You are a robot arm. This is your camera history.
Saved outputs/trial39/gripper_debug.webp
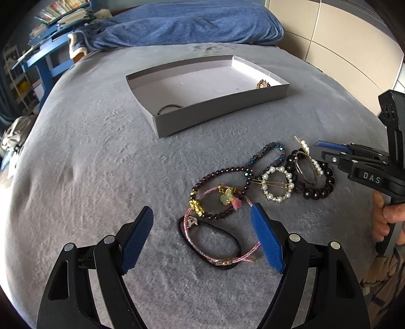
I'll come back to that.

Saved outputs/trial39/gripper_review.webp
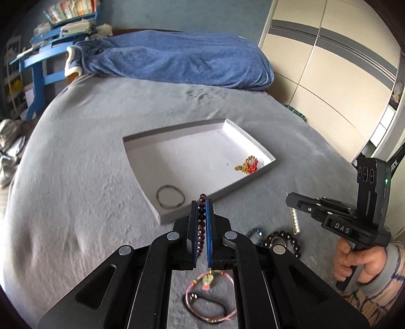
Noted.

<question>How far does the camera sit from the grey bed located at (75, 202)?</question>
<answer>19.0 cm</answer>
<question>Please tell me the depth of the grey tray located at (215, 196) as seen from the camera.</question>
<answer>24.9 cm</answer>
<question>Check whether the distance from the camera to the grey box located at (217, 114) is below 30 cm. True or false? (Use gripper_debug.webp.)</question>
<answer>True</answer>
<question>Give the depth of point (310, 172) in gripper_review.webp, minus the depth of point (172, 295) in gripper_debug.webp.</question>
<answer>31.6 cm</answer>
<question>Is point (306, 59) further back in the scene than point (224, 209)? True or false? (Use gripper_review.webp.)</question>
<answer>True</answer>
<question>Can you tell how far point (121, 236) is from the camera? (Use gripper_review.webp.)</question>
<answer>18.4 cm</answer>
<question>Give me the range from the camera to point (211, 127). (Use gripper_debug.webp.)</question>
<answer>21.1 cm</answer>
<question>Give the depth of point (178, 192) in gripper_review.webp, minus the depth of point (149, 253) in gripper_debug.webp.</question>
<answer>14.6 cm</answer>
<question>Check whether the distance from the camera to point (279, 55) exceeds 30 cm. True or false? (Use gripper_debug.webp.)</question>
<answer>True</answer>
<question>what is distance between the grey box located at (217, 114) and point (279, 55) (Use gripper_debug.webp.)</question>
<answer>79.1 cm</answer>
